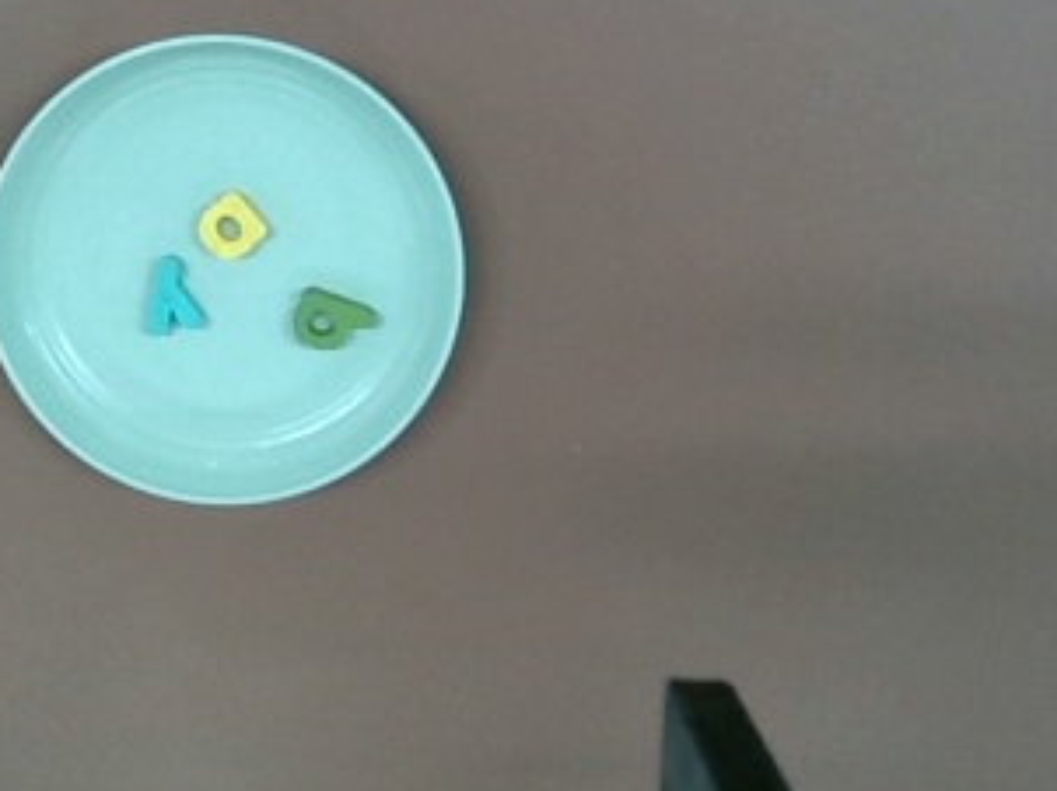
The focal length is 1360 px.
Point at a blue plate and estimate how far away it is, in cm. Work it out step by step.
Pixel: (222, 365)
Endpoints: (222, 36), (222, 502)
Size in the image = 502 − 36 = 466 px
Real size ≈ 19.8 cm
Distance from the camera = focal length × real size / size in the image = 1360 × 19.8 / 466 = 57.8 cm
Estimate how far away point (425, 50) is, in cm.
56.2
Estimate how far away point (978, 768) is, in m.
0.619
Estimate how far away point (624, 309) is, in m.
0.582
